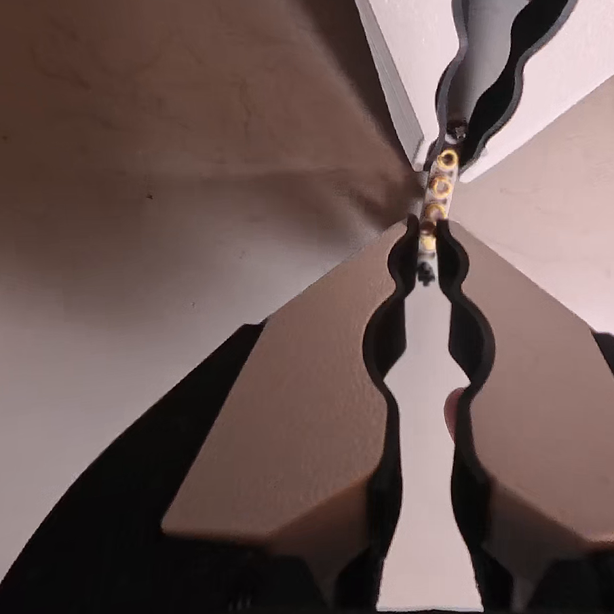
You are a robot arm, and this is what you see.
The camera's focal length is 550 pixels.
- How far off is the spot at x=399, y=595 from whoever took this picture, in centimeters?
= 21.5
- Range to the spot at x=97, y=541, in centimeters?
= 7.2
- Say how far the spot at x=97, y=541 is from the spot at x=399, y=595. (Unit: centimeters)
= 17.8
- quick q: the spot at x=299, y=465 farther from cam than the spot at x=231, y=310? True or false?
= False
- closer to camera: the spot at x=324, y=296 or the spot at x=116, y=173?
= spot at x=324, y=296
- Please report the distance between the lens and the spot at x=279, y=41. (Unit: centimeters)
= 15.3
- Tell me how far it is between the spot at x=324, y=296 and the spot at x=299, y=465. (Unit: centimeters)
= 3.8
